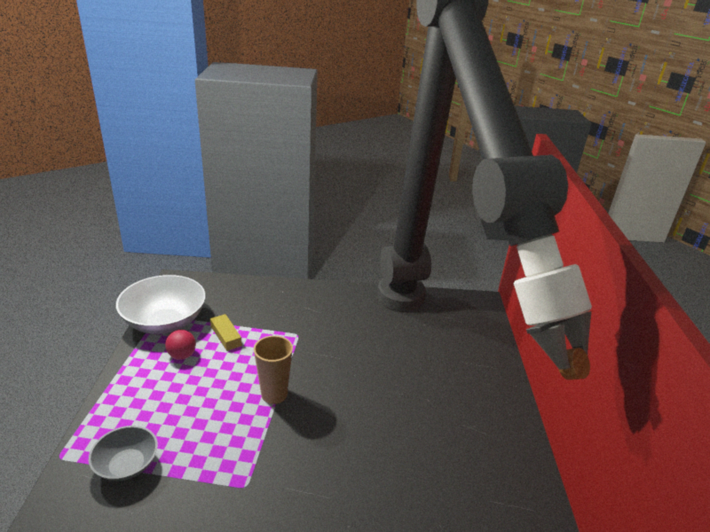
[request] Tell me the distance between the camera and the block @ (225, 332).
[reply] The block @ (225, 332) sits about 112.0 centimetres away.
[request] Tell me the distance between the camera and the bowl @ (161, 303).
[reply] The bowl @ (161, 303) sits about 121.3 centimetres away.
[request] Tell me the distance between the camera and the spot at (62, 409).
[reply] The spot at (62, 409) sits about 181.7 centimetres away.
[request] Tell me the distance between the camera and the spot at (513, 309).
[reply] The spot at (513, 309) sits about 122.7 centimetres away.
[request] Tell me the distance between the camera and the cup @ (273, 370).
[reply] The cup @ (273, 370) sits about 94.5 centimetres away.
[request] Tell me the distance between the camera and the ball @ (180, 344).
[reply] The ball @ (180, 344) sits about 104.9 centimetres away.
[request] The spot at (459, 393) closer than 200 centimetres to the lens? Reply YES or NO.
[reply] YES
